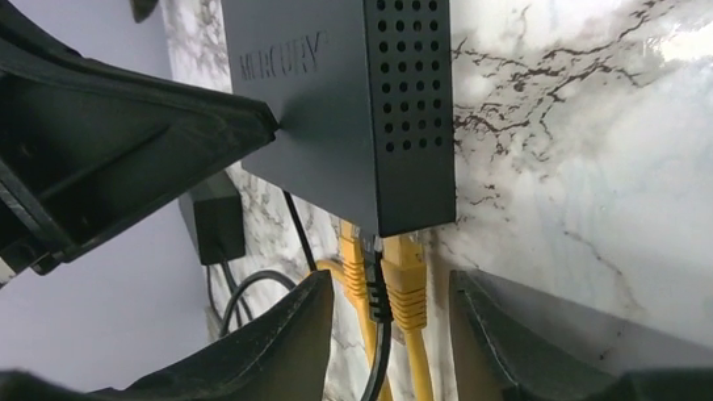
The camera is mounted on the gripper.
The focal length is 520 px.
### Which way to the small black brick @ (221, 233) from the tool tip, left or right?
Should be left.

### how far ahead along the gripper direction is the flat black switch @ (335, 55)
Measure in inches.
About 1.7 inches along the axis.

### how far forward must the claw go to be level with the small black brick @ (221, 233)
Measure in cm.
17.3 centimeters or so.

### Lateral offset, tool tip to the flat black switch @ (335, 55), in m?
Probably 0.014 meters to the left.

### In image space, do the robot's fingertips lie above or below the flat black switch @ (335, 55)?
In the picture, the robot's fingertips are below the flat black switch @ (335, 55).

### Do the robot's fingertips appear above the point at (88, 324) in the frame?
Yes.

